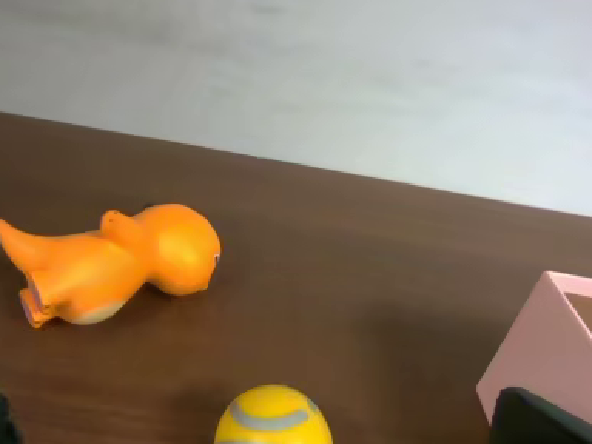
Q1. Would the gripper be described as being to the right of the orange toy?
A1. Yes

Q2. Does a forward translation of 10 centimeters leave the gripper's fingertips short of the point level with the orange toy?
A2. Yes

